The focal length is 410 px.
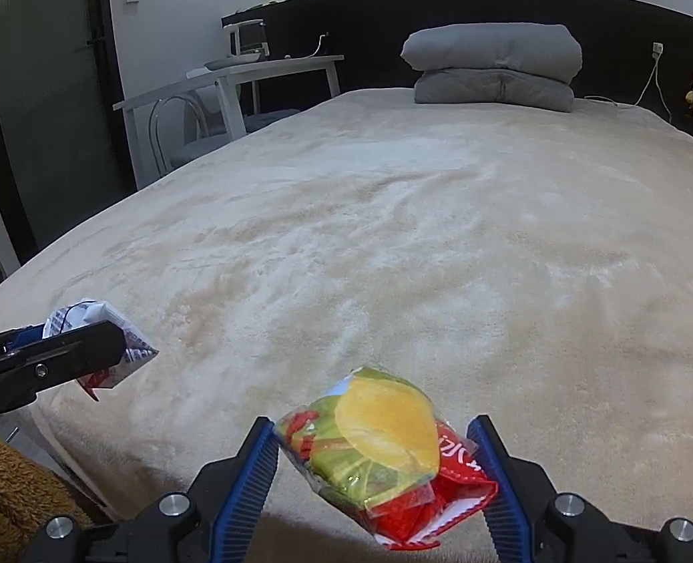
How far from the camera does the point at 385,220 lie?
0.451 m

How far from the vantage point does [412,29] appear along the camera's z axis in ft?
5.682

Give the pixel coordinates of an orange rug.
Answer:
[7, 504]

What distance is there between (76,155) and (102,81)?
345 mm

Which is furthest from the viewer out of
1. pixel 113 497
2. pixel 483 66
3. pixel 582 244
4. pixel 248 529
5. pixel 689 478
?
pixel 483 66

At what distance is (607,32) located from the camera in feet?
4.516

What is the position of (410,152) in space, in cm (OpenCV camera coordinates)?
(11.4, -23.9, 72.6)

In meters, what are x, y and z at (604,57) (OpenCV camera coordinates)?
(1.180, -1.106, 1.440)

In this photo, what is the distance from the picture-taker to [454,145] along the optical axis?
74.2cm

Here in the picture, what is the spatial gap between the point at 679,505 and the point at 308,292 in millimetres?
318

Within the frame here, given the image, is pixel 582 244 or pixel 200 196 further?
pixel 200 196

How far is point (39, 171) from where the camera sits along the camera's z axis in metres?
1.177

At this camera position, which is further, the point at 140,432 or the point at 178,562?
the point at 140,432

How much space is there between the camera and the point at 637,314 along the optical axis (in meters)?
0.261

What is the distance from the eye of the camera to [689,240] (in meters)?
0.351

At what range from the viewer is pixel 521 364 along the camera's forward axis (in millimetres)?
247

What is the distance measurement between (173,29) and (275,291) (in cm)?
200.6

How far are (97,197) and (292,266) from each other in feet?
4.904
